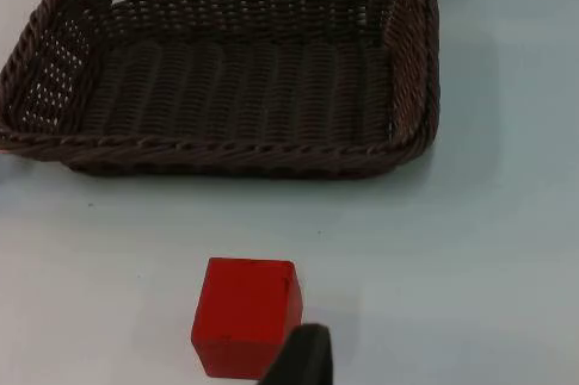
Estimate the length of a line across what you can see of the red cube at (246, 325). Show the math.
True span ≈ 6.6 cm
Edges: (243, 378), (250, 260)
Span in the image = √((250 − 243)² + (378 − 260)²) = 118 px
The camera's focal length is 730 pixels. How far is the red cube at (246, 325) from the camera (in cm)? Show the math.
Distance from the camera = focal length × true span ÷ span in the image = 730 × 6.6 ÷ 118 = 40.8 cm
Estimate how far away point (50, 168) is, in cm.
52.0
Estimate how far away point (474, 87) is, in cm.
55.4
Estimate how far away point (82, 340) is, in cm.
43.1
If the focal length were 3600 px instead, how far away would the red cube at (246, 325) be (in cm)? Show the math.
Distance from the camera = focal length × true span ÷ span in the image = 3600 × 6.6 ÷ 118 = 201.4 cm
